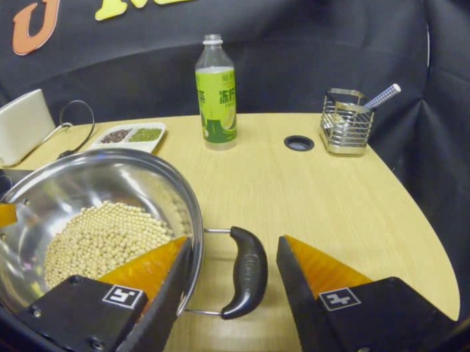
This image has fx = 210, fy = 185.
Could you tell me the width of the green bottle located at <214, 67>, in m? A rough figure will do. 0.06 m
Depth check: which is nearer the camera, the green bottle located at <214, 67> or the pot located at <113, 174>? The pot
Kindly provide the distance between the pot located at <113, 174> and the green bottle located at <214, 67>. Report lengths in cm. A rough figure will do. 22 cm
